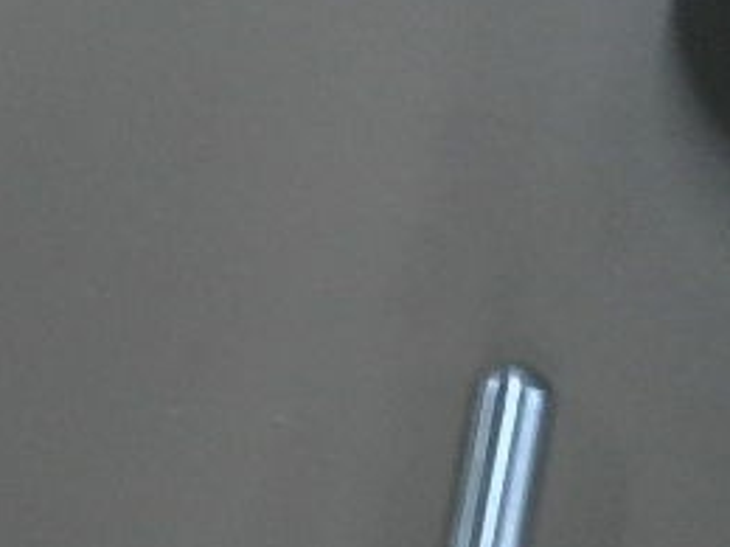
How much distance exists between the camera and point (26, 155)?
433 mm

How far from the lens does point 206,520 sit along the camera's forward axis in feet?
1.28

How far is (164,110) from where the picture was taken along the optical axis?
0.42 metres

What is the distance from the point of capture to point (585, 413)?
367 millimetres

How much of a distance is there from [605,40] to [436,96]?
0.173 feet

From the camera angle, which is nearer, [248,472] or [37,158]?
[248,472]

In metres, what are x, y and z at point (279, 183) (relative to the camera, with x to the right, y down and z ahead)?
(-0.026, -0.027, 0.407)

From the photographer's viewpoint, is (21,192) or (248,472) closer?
(248,472)

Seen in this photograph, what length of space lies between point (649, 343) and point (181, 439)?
0.14 meters

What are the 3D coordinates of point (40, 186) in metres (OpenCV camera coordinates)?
(-0.103, -0.027, 0.429)

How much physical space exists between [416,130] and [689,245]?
0.293 ft

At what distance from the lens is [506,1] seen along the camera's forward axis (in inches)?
15.71

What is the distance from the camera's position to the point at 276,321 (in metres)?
0.40

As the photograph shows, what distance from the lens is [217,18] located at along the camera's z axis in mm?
424

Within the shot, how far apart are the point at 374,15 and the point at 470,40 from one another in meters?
0.03

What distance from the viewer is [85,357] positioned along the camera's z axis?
413 mm

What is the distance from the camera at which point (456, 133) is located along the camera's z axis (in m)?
0.40

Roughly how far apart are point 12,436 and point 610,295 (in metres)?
0.19

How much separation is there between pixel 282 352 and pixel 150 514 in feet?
0.21

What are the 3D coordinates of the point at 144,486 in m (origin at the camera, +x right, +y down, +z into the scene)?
(-0.067, 0.066, 0.399)

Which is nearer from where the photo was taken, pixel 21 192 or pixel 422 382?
pixel 422 382
